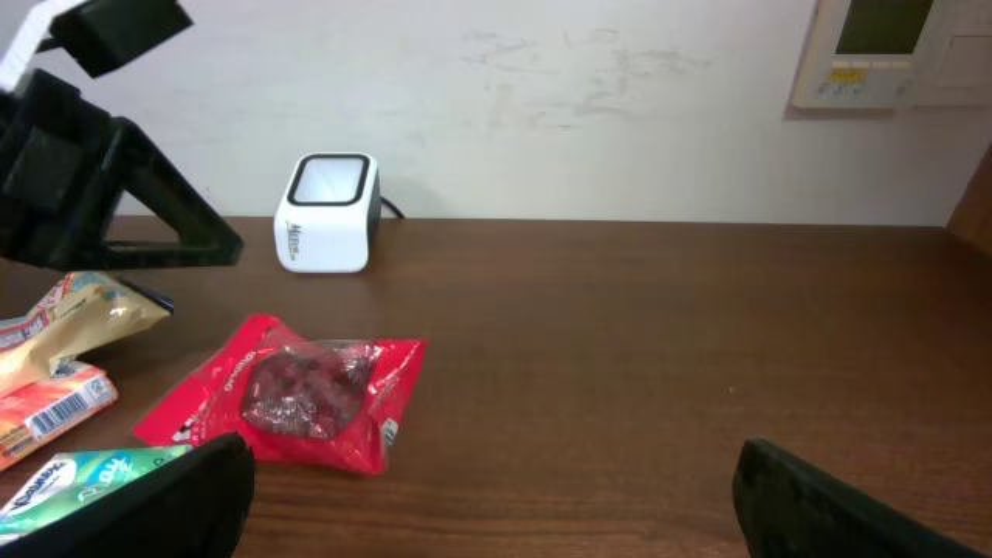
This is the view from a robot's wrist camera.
Which answer, left or right, is the true side of the gripper where the packet at pixel (81, 475) sits in the camera view? Answer in JSON.
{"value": "left"}

If the gripper pulled the barcode at pixel (59, 413) sideways toward itself, which way would the barcode at pixel (59, 413) slide, left or right, from the camera's view? Answer in JSON.
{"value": "right"}

Hit the barcode at pixel (59, 413) from its right side, as seen in the image: would it move toward the picture's middle? Answer in JSON.
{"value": "no"}

